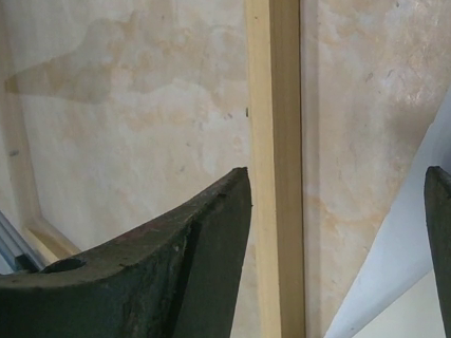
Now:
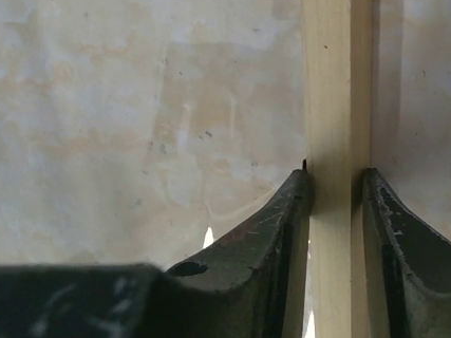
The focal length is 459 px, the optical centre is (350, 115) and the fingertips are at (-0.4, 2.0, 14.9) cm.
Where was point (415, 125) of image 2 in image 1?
[365, 118]
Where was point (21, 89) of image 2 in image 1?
[119, 72]
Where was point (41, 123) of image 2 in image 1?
[128, 99]
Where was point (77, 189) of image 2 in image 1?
[145, 155]
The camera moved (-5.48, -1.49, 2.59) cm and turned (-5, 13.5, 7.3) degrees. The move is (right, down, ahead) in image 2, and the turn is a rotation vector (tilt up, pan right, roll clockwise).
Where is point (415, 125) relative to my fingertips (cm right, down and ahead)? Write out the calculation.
Match in image 1: (365, 118)
Lens distortion: small
Without the rotation = (365, 118) rotated by (5, -13.5, -7.3) degrees = (253, 82)
Shift in x = 253 − 415 = -162 px
Pixels from centre = 253 − 350 = -97 px
Depth = (focal length × move right − pixels from centre × move ahead) / shift = (459 × (-5.48) − (-97) × 2.59) / (-162) = (-2515.32 − (-251.23)) / (-162) = -2264.09 / (-162) = 14.0 cm
Right of the camera = (x − centre x) × depth / focal length = (415 − 350) × 14.0 / 459 = 2.0 cm
Down from the camera = (y − centre y) × depth / focal length = (125 − 115) × 14.0 / 459 = 0.3 cm
From the fingertips = (right, down, depth) − fingertips = (2.0, 0.3, 14.0) − (-0.4, 2.0, 14.9) = (2.4, -1.7, -0.9) cm
If I closed now, would that point be between the fingertips? no
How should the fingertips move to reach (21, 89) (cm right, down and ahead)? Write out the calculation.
Match in image 1: (119, 72)
Lens distortion: small
Without the rotation = (119, 72) rotated by (5, -13.5, -7.3) degrees = (-49, 63)
Shift in x = -49 − 21 = -70 px
Pixels from centre = -49 − 350 = -399 px
Depth = (focal length × move right − pixels from centre × move ahead) / shift = (459 × (-5.48) − (-399) × 2.59) / (-70) = (-2515.32 − (-1033.41)) / (-70) = -1481.91 / (-70) = 21.2 cm
Right of the camera ≈ -15.4 cm
Down from the camera ≈ -1.2 cm
From the fingertips = (right, down, depth) − fingertips = (-15.4, -1.2, 21.2) − (-0.4, 2.0, 14.9) = (-15.0, -3.2, 6.3) cm
If I closed now, would that point be between the fingertips? no
